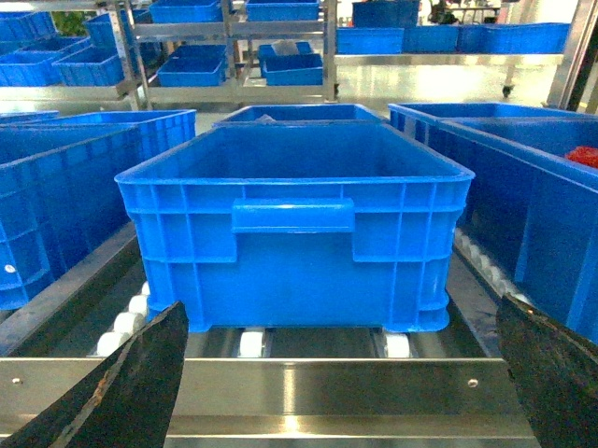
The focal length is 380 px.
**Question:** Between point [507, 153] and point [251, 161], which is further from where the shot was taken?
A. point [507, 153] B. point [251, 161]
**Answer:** B.

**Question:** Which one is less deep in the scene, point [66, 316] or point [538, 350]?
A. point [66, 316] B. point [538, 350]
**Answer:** B.

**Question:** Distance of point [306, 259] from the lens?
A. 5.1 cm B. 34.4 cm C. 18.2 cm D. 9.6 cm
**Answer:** B.

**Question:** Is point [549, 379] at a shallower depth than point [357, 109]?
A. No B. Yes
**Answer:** B.

